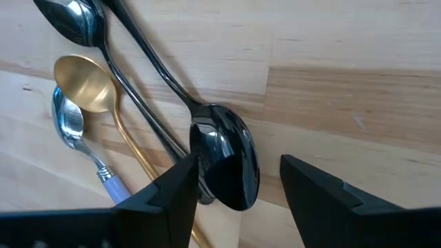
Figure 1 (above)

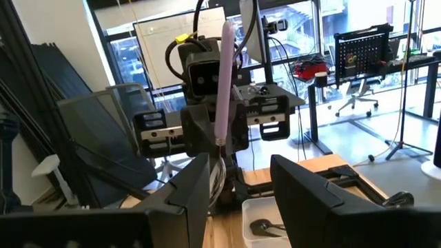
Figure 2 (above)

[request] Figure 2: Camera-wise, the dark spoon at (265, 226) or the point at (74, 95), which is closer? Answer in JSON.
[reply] {"estimate": "dark spoon at (265, 226)"}
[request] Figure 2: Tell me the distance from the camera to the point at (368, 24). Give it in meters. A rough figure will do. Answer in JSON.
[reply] {"estimate_m": 3.27}
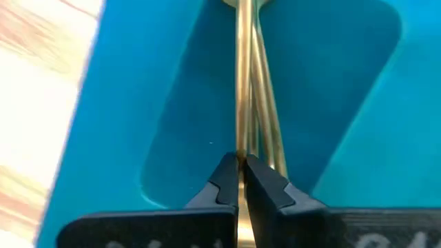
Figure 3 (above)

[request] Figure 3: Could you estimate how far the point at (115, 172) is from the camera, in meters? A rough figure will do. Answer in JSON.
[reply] {"estimate_m": 0.15}
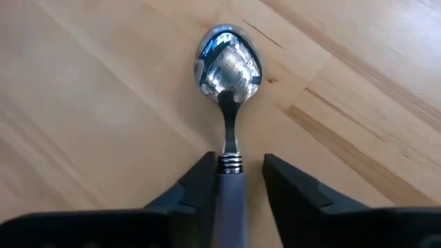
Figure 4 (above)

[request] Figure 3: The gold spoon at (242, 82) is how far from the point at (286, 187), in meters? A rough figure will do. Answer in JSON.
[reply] {"estimate_m": 0.06}
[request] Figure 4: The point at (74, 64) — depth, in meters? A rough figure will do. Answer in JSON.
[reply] {"estimate_m": 0.10}
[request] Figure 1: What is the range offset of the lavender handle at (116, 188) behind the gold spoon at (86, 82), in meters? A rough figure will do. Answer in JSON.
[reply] {"estimate_m": 0.02}
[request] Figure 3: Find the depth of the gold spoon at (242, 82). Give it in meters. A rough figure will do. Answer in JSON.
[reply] {"estimate_m": 0.11}
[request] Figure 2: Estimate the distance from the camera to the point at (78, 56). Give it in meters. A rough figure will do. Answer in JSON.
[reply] {"estimate_m": 3.03}
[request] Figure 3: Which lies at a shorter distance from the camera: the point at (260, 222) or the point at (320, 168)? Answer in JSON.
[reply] {"estimate": "point at (260, 222)"}
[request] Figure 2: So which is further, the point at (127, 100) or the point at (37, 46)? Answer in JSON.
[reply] {"estimate": "point at (37, 46)"}
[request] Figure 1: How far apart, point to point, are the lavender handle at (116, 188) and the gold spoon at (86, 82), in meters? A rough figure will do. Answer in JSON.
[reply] {"estimate_m": 0.07}
